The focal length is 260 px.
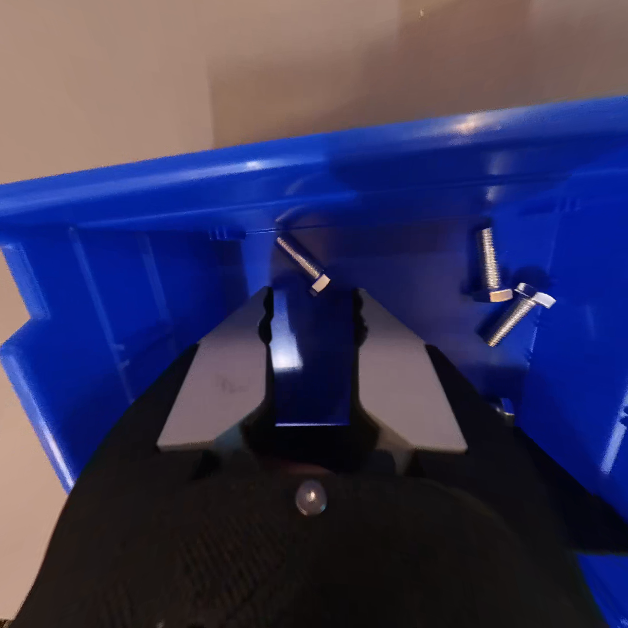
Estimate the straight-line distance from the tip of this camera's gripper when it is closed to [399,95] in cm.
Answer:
10.2

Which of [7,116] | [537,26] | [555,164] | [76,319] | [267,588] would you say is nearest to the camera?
[267,588]

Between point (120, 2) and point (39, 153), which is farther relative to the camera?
point (39, 153)

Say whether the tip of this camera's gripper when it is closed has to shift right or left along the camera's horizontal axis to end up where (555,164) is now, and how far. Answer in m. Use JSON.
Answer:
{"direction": "right", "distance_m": 0.056}

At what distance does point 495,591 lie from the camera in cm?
4.0

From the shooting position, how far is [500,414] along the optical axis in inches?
6.16

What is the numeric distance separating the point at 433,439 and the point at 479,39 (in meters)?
0.166

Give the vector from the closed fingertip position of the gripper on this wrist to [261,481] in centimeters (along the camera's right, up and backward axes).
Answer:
(-1.0, -4.8, 10.1)

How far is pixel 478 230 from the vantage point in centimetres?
13.9

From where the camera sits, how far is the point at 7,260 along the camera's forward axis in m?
0.069

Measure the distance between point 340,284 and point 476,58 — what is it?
0.118 meters

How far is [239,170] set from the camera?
51 mm

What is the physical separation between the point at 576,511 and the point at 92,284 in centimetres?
21.8

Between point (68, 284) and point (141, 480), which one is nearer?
point (141, 480)

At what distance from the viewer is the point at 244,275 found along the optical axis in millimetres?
159

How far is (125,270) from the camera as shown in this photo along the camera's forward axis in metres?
0.097

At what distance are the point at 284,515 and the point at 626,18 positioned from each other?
0.217 metres

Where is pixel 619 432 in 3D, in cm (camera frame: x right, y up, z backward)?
(13.0, -5.0, -11.2)

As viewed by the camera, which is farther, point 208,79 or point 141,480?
point 208,79

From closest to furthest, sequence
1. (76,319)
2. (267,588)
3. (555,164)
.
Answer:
(267,588)
(555,164)
(76,319)

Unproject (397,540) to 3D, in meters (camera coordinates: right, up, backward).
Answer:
(0.014, -0.038, -0.044)

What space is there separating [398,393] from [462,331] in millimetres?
107

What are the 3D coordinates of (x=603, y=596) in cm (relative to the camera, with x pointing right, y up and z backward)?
(13.8, -13.5, -12.6)

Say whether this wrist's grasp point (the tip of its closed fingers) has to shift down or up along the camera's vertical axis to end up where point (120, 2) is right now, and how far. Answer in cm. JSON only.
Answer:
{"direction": "up", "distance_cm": 13.2}

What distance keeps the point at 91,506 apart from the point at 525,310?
0.593ft

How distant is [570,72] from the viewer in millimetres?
116

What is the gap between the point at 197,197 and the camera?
0.213 ft
